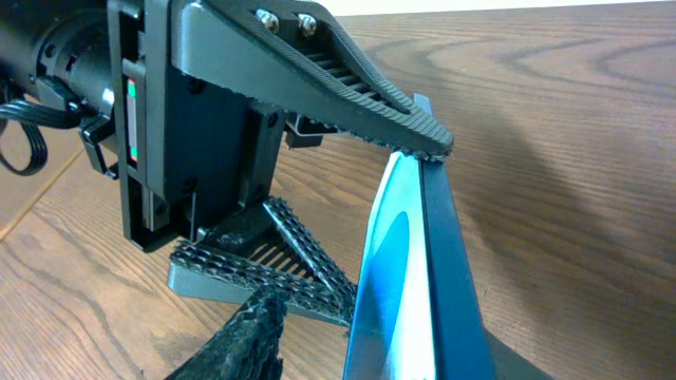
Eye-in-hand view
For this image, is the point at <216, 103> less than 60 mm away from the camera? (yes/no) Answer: no
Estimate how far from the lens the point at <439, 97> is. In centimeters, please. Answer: approx. 42.1 cm
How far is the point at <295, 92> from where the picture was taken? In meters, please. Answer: approx. 0.086 m
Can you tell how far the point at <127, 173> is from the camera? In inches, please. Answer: approx. 4.5 in
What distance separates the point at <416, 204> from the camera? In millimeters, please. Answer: approx. 81 mm
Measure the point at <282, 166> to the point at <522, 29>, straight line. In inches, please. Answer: approx. 14.0 in
